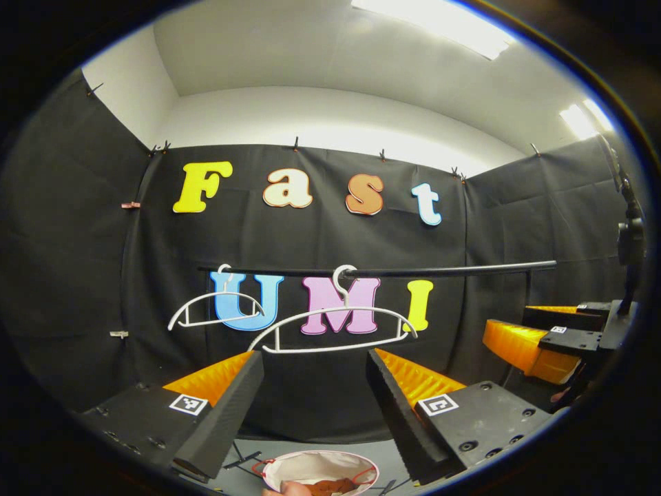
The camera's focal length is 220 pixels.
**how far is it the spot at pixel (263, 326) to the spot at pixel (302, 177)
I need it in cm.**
84.9 centimetres

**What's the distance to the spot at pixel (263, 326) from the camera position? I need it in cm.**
87.0 centimetres

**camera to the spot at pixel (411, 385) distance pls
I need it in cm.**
9.9 centimetres

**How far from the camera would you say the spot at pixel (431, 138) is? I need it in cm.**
162.1 centimetres

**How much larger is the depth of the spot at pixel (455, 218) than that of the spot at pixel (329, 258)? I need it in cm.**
16.5 centimetres

